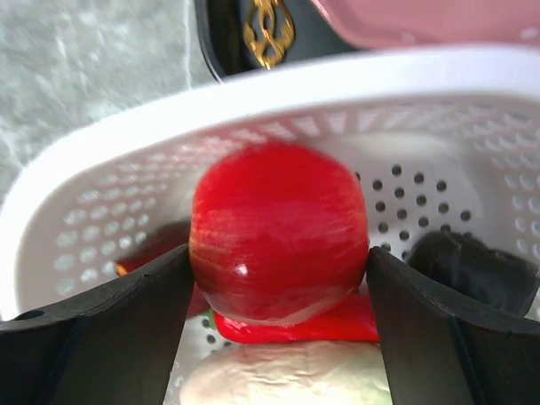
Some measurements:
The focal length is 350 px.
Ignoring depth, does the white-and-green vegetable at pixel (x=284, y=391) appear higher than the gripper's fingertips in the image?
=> No.
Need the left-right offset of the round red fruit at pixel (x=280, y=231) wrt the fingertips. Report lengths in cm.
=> Right: 0.2 cm.
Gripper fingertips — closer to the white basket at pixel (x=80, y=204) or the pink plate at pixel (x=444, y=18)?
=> The white basket.
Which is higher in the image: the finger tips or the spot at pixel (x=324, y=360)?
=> The finger tips.
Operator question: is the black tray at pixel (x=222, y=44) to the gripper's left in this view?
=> Yes.
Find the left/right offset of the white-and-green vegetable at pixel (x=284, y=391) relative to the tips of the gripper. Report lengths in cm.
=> Right: 0.3 cm.
